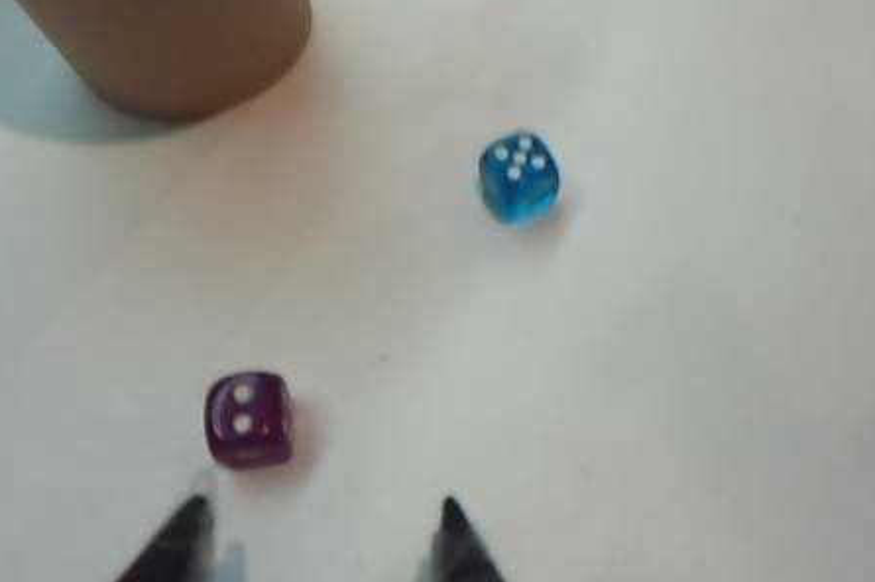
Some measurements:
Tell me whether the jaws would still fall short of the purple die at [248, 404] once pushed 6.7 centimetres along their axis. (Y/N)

N

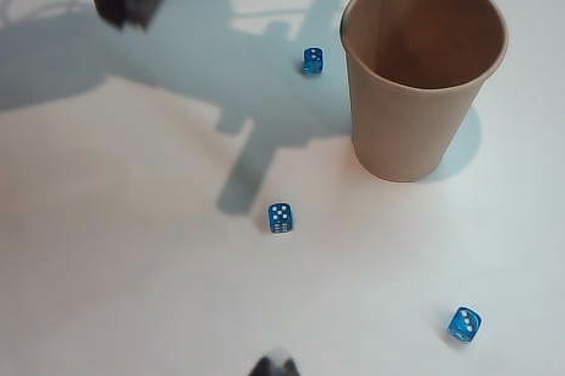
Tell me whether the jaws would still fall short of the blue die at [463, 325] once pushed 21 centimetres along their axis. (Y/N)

N

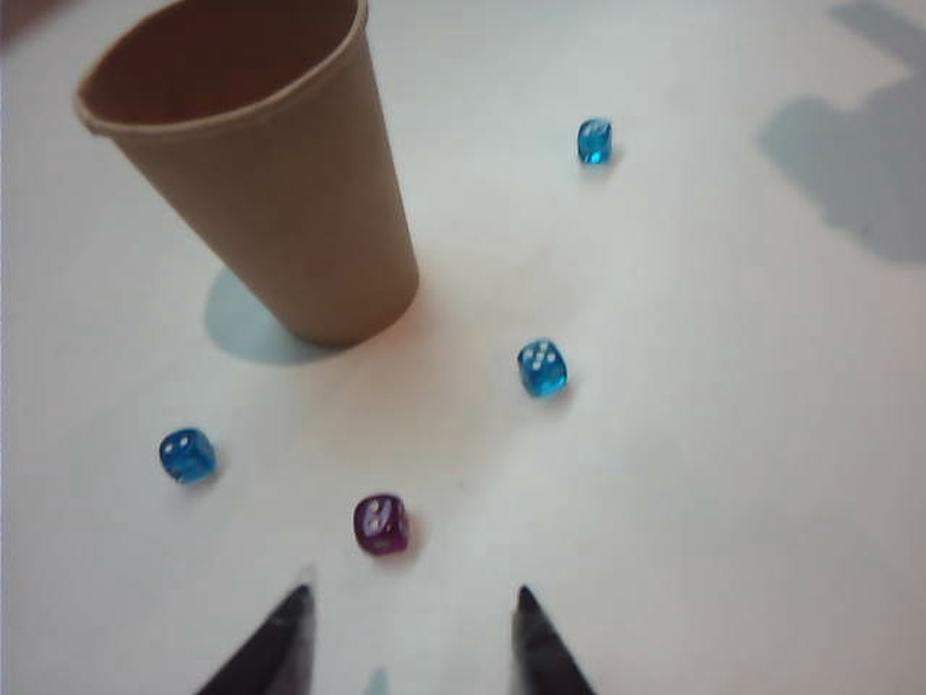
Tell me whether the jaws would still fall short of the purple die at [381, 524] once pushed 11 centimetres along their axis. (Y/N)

N

